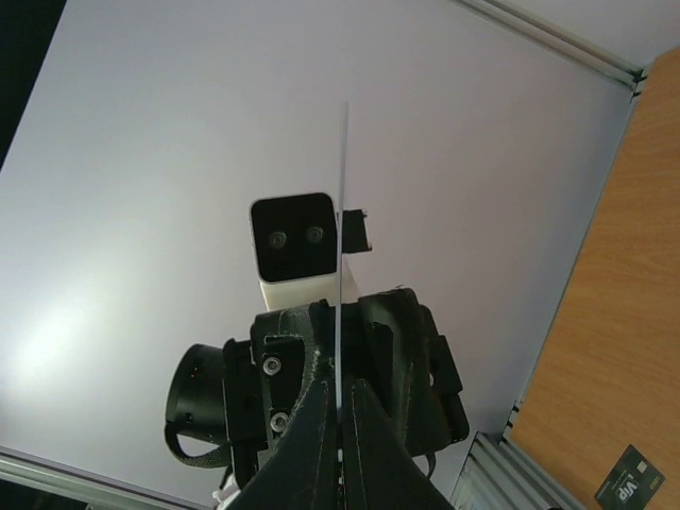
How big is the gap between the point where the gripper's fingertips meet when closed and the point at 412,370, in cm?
3.9

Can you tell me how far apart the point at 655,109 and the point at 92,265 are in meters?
0.95

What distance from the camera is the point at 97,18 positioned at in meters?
0.66

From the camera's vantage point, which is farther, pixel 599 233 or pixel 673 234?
pixel 599 233

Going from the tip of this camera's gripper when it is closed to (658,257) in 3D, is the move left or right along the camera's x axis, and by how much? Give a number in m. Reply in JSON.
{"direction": "right", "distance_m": 0.435}

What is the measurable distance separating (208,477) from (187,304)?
1.016 ft

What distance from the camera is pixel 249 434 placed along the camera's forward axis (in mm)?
177

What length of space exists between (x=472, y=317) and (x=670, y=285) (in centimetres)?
31.1

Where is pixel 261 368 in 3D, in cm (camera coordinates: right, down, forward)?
(-3.0, 4.6, 16.7)

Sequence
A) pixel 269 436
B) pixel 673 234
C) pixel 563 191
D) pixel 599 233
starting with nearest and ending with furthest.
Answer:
pixel 269 436
pixel 673 234
pixel 599 233
pixel 563 191

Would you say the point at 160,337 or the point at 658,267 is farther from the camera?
the point at 160,337

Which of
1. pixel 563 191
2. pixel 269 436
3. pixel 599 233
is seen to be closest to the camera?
pixel 269 436

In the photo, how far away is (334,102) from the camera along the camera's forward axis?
716mm

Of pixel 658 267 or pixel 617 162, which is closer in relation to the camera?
pixel 658 267

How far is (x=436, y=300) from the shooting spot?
0.76 meters

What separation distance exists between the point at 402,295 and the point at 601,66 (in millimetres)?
868

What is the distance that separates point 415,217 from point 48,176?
61.4cm

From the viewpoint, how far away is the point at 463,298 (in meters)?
0.77

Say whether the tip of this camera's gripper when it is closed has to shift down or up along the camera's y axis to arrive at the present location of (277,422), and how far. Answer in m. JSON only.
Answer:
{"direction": "down", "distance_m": 0.031}

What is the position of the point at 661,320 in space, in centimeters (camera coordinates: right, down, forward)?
(41.0, 8.6, 52.2)

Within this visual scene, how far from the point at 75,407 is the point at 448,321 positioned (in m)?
0.66

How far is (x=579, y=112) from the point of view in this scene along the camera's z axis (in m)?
0.77

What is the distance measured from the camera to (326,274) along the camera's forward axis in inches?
8.08

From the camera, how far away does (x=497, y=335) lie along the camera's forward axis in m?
0.78

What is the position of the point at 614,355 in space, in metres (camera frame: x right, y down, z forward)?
(0.382, 0.142, 0.568)

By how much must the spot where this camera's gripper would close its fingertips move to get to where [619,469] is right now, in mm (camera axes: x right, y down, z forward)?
(343, 229, 406)

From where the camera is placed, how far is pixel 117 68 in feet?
2.19
